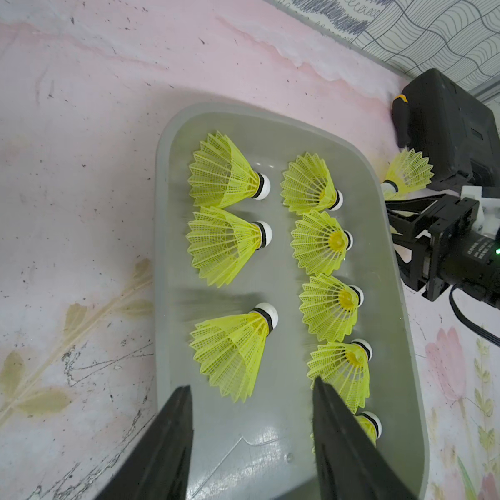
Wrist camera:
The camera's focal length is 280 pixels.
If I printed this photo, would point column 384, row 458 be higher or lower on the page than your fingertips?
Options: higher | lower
lower
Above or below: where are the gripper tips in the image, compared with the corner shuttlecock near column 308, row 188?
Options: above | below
below
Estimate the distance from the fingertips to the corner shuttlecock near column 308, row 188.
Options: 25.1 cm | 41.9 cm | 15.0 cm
25.1 cm
